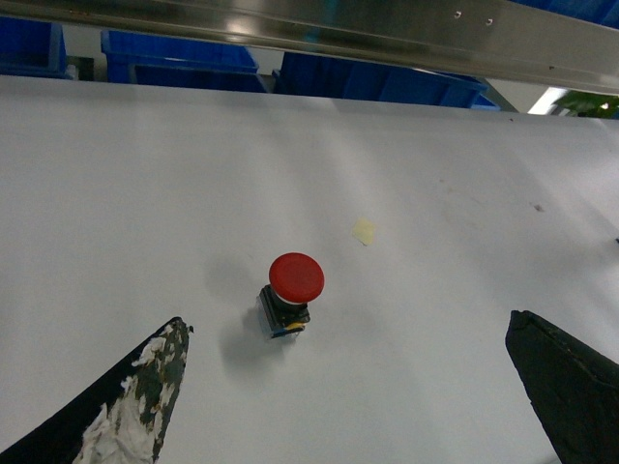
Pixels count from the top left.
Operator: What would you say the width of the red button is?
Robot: 37 mm.
